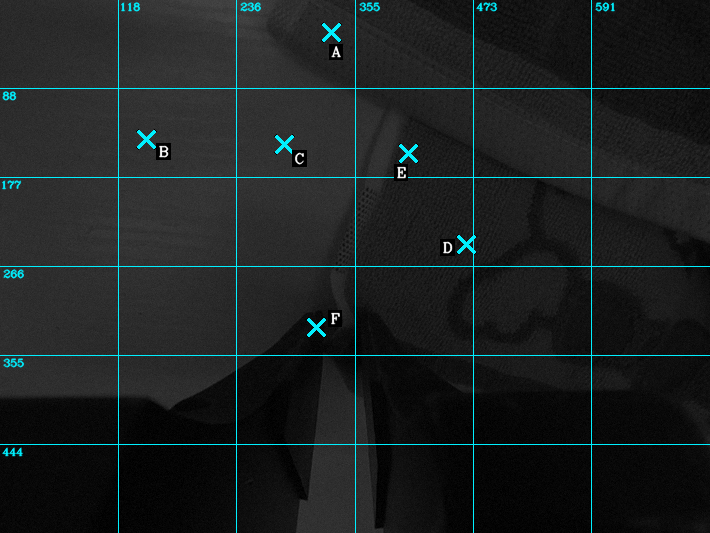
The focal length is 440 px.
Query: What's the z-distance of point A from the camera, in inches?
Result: 4.4 inches.
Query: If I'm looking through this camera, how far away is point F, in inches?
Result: 5.1 inches.
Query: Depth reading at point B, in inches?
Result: 4.7 inches.
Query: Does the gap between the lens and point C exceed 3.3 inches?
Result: Yes.
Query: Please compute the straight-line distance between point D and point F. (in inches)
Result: 2.1 inches.
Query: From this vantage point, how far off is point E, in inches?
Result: 5.1 inches.
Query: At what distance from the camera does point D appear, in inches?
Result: 5.5 inches.
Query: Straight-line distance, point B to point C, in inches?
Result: 1.5 inches.
